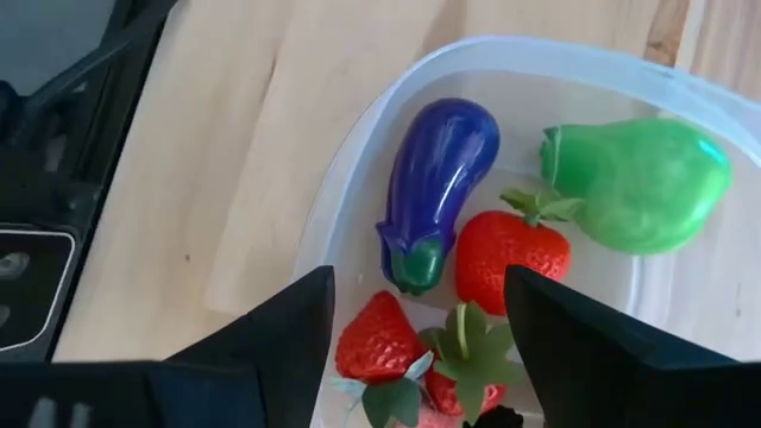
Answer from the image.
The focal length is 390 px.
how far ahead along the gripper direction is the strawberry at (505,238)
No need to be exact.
Roughly 3 centimeters ahead of the tips.
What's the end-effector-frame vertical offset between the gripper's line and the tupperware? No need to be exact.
Estimate: 5 centimeters up.
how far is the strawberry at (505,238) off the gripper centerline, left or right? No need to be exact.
It's 3 centimeters to the right.
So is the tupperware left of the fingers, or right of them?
That's right.
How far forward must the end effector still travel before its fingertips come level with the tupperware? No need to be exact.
9 centimeters forward.
